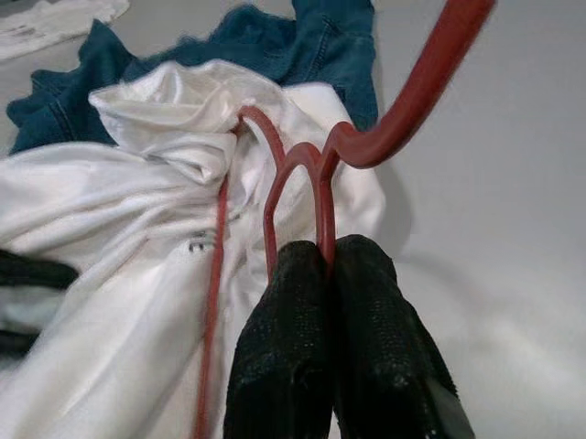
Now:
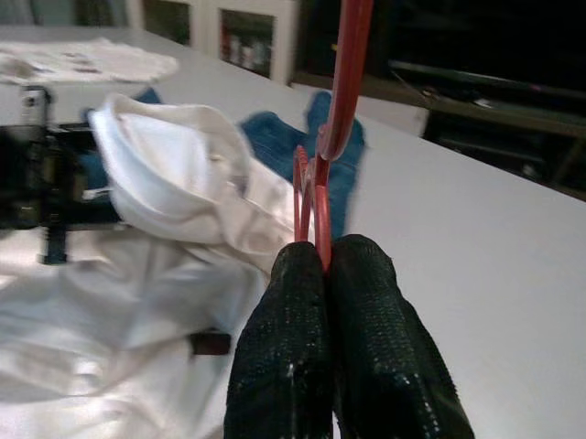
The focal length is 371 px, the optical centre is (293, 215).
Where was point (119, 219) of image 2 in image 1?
moved
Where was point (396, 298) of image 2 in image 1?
on the gripper
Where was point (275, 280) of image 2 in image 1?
on the gripper
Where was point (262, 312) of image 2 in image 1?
on the gripper
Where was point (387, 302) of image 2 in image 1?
on the gripper
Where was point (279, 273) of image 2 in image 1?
on the gripper
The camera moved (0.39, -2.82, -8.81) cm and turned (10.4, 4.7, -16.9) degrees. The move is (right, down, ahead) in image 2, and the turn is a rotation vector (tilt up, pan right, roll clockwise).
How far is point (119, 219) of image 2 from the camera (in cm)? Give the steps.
Same point in image 1: it moved, so can't triangulate
Depth by eye ≈ 21.5 cm
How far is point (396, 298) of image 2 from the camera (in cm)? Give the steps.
Same point in image 1: it moves with the camera, so can't triangulate
Depth by eye ≈ 6.6 cm
